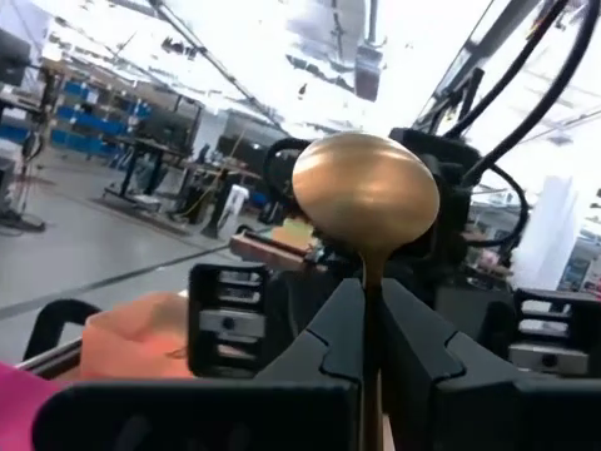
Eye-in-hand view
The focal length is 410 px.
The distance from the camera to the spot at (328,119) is 556 centimetres.
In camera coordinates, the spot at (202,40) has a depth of 586 centimetres.
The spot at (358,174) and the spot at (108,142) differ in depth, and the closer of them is the spot at (358,174).
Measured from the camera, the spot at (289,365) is 6 centimetres away.
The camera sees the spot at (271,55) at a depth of 571 centimetres.
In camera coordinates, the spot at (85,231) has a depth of 433 centimetres.
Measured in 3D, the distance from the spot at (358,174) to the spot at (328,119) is 566 centimetres.
